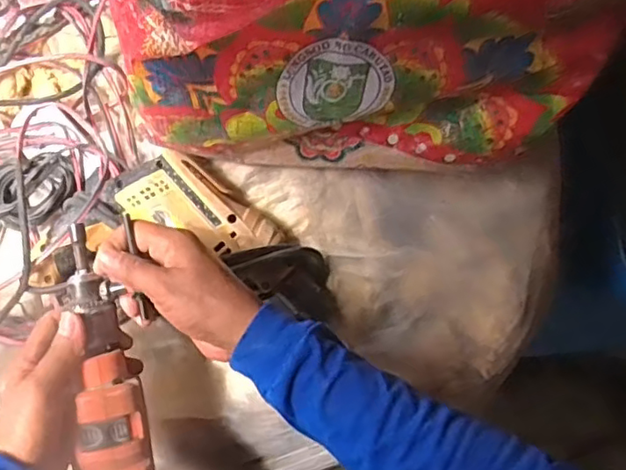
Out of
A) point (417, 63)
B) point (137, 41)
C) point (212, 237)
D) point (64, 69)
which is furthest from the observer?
point (64, 69)

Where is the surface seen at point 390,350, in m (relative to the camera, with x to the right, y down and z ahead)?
(0.063, 0.102, 0.556)

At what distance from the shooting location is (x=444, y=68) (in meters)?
0.435

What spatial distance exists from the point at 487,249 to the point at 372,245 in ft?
0.353

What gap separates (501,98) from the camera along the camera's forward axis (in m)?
0.477

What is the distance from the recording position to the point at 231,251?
19.47 inches

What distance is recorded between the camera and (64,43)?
0.590 meters

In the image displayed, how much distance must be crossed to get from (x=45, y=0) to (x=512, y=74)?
1.445ft

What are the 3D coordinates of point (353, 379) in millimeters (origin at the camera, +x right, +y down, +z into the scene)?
(22, 90, 392)

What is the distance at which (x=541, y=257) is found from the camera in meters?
0.603

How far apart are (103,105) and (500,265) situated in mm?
400

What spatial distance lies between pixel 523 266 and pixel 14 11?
1.833ft

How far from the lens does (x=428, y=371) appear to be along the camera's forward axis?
0.561 metres

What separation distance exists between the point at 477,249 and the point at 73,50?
441 millimetres

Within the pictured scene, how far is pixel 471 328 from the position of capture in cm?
56.8

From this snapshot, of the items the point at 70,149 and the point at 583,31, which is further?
the point at 70,149

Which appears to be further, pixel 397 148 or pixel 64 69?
pixel 64 69

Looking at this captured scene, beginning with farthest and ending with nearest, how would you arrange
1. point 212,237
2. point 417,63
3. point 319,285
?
point 319,285 > point 212,237 > point 417,63

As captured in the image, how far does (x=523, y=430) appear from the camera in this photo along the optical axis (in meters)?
1.701

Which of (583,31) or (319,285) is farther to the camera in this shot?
(319,285)

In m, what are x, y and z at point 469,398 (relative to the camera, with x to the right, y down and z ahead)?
(0.129, 0.142, 0.564)

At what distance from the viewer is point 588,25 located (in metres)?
0.438

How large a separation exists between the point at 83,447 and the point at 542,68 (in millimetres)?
415
